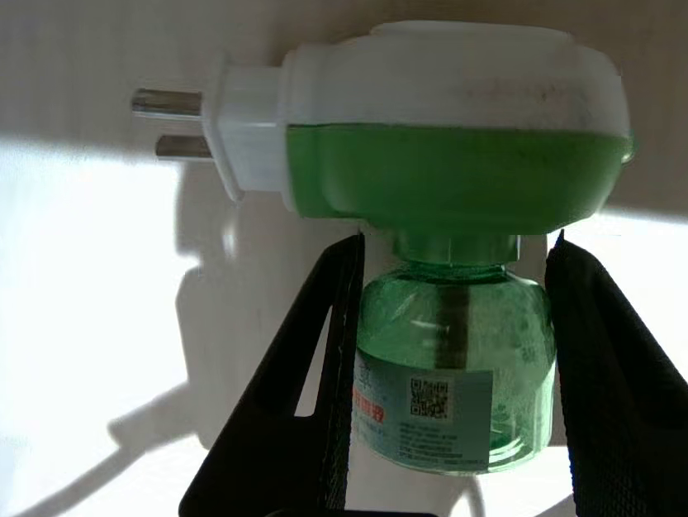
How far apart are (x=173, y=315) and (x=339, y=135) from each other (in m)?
0.08

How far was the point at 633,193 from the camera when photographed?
138 mm

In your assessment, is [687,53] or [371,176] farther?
[687,53]

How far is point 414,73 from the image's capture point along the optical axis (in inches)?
3.58

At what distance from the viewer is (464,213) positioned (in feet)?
0.33

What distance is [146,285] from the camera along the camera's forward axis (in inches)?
5.91

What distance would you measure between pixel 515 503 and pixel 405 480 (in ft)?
0.11

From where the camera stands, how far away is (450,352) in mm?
109

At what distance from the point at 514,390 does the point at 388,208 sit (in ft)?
0.15

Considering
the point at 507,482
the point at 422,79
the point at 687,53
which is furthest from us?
the point at 507,482

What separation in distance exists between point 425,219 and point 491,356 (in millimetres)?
32

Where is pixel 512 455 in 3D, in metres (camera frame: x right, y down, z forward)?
(0.037, 0.043, 0.112)

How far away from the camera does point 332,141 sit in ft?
0.32

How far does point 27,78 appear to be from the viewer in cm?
14.2

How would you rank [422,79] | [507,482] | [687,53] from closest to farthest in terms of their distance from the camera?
1. [422,79]
2. [687,53]
3. [507,482]

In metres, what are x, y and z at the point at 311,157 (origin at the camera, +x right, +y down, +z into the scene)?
(-0.006, -0.018, 0.100)

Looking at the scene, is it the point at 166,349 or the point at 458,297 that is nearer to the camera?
the point at 458,297

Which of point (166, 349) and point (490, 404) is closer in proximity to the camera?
point (490, 404)

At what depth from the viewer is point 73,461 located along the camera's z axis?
6.35 inches

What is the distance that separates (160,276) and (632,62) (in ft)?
0.45

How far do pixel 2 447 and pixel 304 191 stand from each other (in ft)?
0.41

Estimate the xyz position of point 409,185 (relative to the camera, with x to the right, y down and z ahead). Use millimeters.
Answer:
(12, -13, 98)

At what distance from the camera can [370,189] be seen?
0.329 ft
